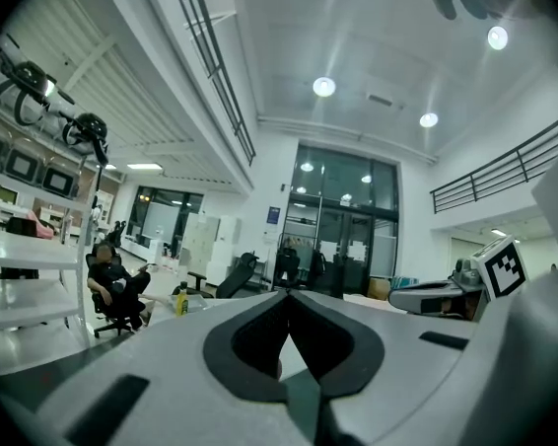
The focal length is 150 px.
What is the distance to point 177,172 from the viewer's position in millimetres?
3684

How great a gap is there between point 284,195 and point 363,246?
266.8 centimetres

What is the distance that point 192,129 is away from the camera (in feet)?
5.011

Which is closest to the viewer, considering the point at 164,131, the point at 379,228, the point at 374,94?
the point at 164,131

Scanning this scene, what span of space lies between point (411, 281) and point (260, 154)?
5110 millimetres

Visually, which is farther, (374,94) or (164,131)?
(374,94)

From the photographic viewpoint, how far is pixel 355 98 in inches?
110.77

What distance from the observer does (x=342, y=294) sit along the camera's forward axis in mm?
3671

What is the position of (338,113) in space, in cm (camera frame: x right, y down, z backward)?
(165.2, -305.1, -341.6)

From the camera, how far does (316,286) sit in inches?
146.41

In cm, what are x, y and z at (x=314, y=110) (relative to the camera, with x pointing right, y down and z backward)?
(98.7, -315.8, -348.2)

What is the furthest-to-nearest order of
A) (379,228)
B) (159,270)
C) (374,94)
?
(379,228) → (159,270) → (374,94)

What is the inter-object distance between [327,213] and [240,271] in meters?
3.123

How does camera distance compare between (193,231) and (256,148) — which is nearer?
(193,231)

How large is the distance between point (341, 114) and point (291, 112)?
1.449 metres

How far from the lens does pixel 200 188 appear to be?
418.2 cm

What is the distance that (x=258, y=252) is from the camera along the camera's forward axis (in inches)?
146.15

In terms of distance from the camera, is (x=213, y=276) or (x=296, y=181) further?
(x=296, y=181)

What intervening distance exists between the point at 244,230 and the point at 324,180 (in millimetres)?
2768

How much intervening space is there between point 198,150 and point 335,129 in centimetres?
374.7

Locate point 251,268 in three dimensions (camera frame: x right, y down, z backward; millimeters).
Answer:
(-296, 502, -1587)

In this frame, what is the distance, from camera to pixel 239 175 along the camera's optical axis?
3039 millimetres

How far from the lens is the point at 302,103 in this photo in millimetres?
3356
